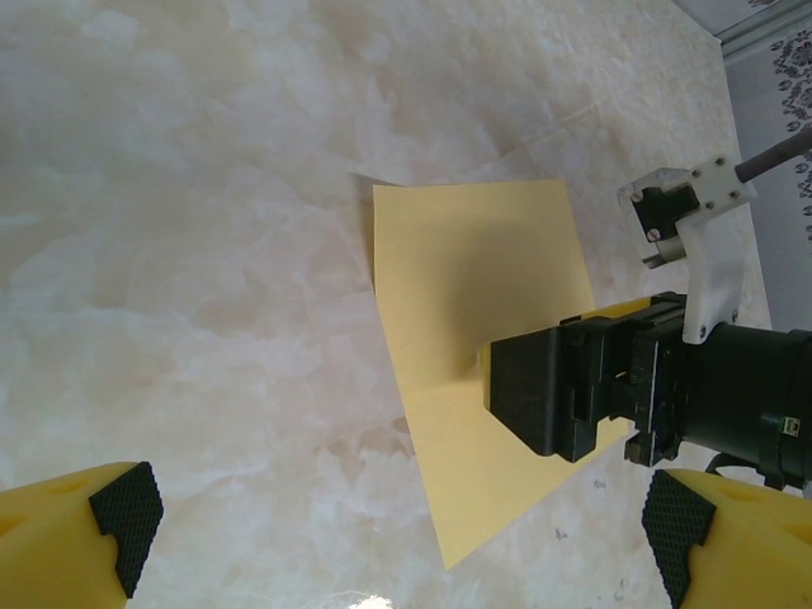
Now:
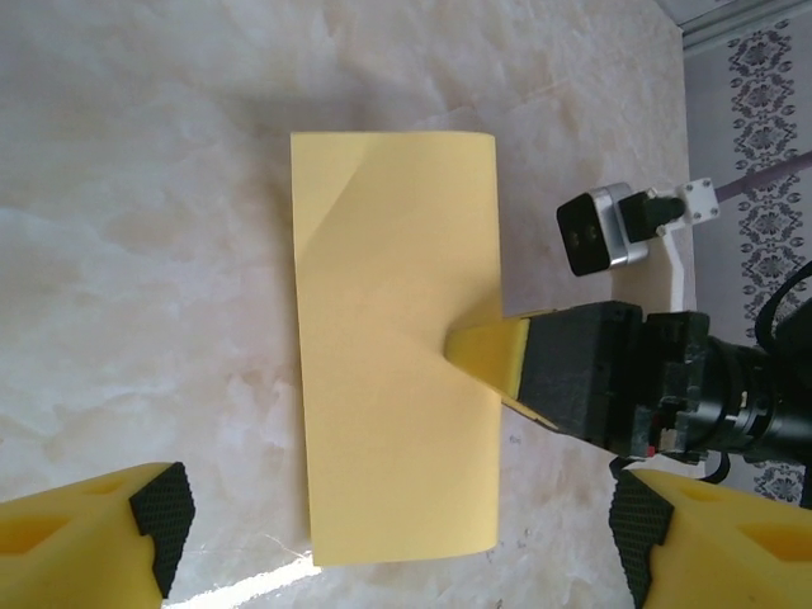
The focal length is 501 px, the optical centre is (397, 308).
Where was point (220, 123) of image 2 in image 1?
[290, 200]
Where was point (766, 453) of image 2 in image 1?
moved
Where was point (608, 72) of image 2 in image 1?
[651, 94]
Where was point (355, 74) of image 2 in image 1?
[411, 133]
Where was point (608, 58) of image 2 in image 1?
[650, 80]
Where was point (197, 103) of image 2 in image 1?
[268, 183]
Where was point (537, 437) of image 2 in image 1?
[622, 480]
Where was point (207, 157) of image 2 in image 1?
[281, 234]
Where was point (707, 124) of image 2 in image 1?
[758, 130]
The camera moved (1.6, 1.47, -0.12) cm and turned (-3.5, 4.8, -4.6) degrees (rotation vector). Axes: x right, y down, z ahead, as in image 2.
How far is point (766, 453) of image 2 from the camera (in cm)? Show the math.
Match in image 1: it moved, so can't triangulate
Depth ≈ 24.5 cm
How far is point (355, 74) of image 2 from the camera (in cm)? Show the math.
Match in image 1: (411, 133)
Lens distortion: small
Without the rotation = (411, 133) rotated by (3.5, -4.8, 4.6) degrees = (384, 98)
Disparity in x = 384 - 355 = 29 px
Pixels from centre = 384 - 397 = -13 px
Depth = (focal length * move right - pixels from centre * move ahead) / disparity = (501 * 1.6 - (-13) * (-0.12)) / 29 = (801.6 - 1.56) / 29 = 800.04 / 29 = 27.6 cm
